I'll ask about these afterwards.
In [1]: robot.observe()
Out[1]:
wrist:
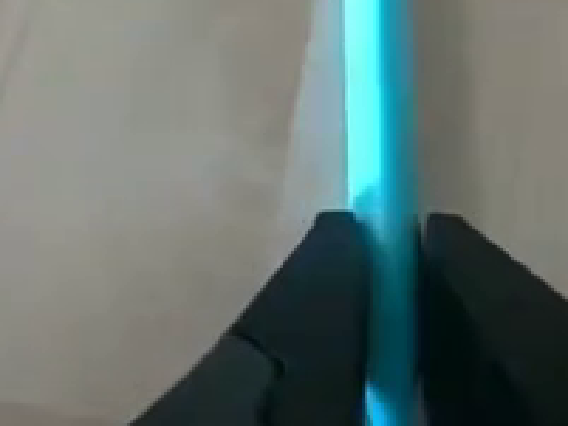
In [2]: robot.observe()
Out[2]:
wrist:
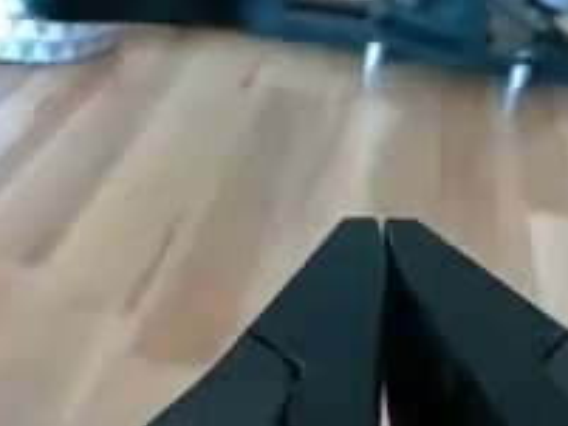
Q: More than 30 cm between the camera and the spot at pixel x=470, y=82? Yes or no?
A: yes
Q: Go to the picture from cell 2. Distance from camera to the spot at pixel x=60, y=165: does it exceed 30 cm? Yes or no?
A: yes
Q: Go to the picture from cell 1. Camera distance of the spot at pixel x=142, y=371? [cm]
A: 9 cm
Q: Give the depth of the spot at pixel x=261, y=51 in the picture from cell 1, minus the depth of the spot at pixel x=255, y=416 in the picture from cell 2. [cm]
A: 4 cm
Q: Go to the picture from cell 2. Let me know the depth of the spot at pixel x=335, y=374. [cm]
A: 7 cm
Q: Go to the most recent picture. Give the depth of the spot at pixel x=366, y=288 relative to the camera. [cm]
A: 8 cm
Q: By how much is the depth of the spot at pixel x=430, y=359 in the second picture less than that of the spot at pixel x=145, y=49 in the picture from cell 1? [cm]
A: 2 cm
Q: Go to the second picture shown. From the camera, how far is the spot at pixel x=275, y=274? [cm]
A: 43 cm
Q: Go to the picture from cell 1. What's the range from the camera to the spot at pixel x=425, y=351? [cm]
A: 9 cm
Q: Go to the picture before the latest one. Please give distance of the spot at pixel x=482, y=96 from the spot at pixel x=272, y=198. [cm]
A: 3 cm
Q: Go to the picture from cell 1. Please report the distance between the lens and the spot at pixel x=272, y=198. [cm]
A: 10 cm
